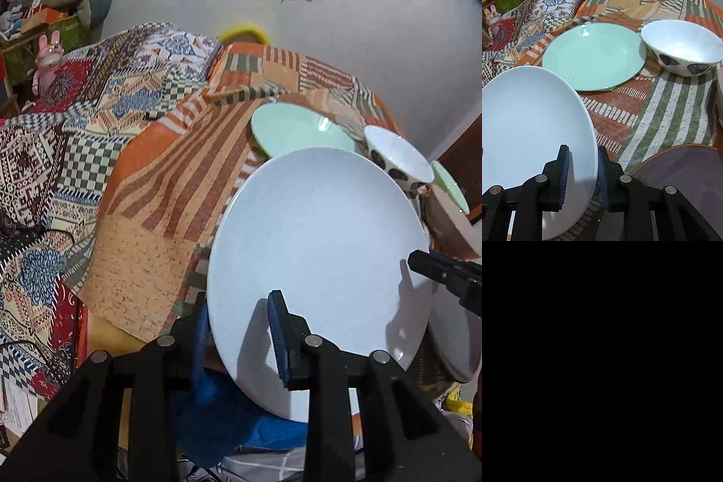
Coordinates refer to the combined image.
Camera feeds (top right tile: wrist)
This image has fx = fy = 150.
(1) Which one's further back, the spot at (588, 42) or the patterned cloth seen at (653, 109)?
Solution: The spot at (588, 42)
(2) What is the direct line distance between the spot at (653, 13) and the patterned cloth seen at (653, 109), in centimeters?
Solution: 36.3 cm
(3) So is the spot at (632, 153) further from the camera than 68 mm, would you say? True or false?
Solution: True
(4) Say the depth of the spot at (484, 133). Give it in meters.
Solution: 0.147 m
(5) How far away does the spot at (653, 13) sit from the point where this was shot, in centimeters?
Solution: 35.3 cm
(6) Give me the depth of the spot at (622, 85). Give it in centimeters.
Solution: 20.7 cm
